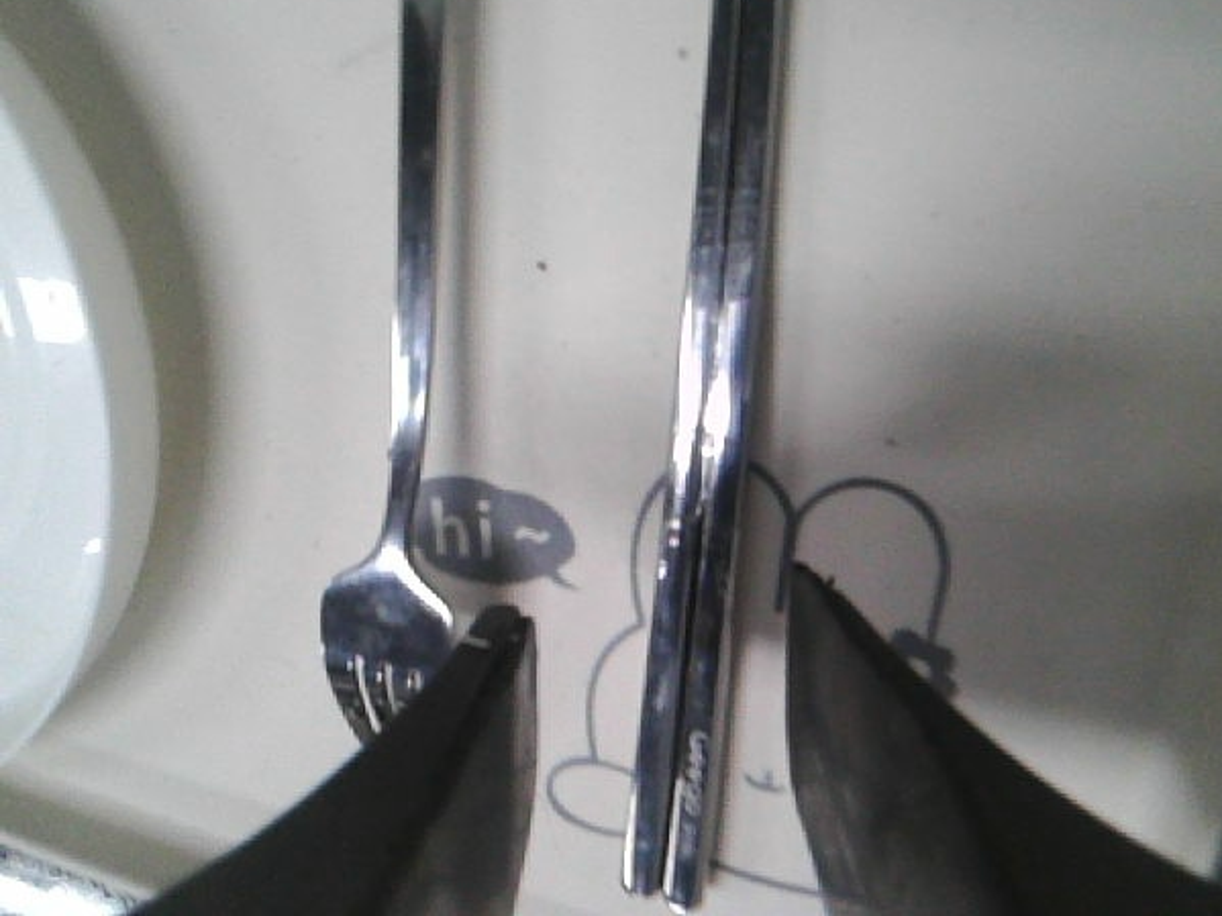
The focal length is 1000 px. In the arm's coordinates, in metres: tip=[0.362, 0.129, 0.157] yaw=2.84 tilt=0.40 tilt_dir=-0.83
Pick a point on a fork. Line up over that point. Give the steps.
Fork: pixel (388, 625)
Spot straight below the gripper: (759, 572)
Gap right in the picture: about -0.057 m
Gap up in the picture: about -0.009 m
Picture right, in the arm's axes = (cos(yaw), sin(yaw)) = (cos(2.84), sin(2.84)) = (-0.955, 0.297)
Picture up, in the arm's axes = (-sin(yaw), cos(yaw)) = (-0.297, -0.955)
Move = gap right * picture right + gap up * picture up = -0.057 * (-0.955, 0.297) + (-0.009) * (-0.297, -0.955) = (0.057, -0.008) m
New position = tip + move = (0.362, 0.129) + (0.057, -0.008) = (0.419, 0.121) m
Length of the move = sqrt(0.057^2 + (-0.008)^2) = 0.058 m
Lined up already (within 0.02 m)? 0.058 >= 0.02, so no
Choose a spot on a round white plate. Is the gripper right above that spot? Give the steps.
Round white plate: pixel (107, 435)
Spot straight below the gripper: (759, 572)
Gap right in the picture: about -0.097 m
Gap up in the picture: about 0.022 m
Picture right, in the arm's axes = (cos(yaw), sin(yaw)) = (cos(2.84), sin(2.84)) = (-0.955, 0.297)
Picture up, in the arm's axes = (-sin(yaw), cos(yaw)) = (-0.297, -0.955)
Move = gap right * picture right + gap up * picture up = -0.097 * (-0.955, 0.297) + 0.022 * (-0.297, -0.955) = (0.086, -0.050) m
New position = tip + move = (0.362, 0.129) + (0.086, -0.050) = (0.448, 0.079) m
Length of the move = sqrt(0.086^2 + (-0.050)^2) = 0.099 m
Lined up (within 0.02 m)? 0.099 >= 0.02, so no
